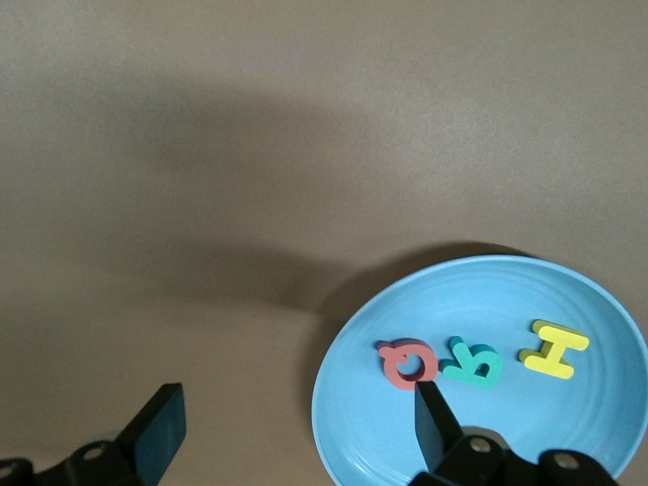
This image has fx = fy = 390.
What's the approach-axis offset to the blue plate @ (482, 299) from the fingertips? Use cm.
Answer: 6.7
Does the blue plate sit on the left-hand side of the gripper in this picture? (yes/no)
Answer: No.
